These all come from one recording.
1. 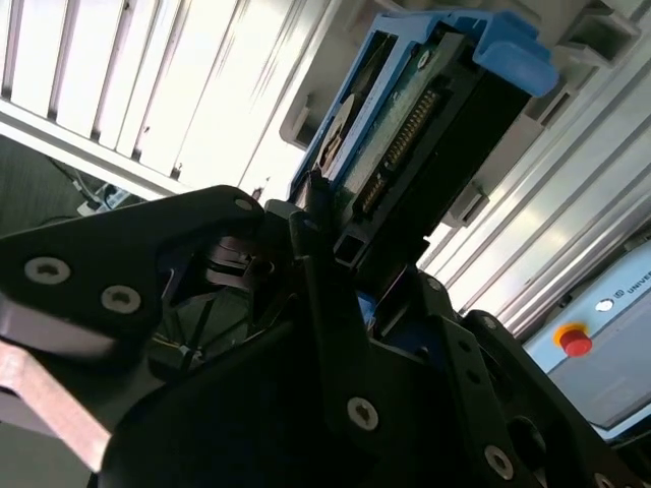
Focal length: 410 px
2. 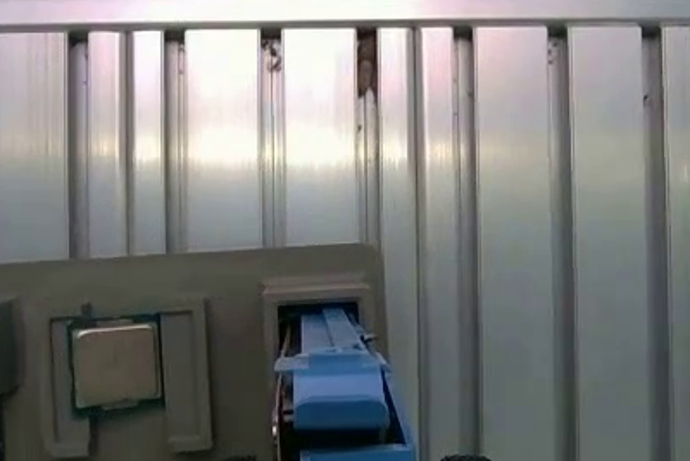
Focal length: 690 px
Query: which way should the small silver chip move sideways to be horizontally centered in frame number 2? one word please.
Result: Right
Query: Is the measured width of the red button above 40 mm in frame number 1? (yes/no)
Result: No
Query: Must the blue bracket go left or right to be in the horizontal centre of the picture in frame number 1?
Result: Left
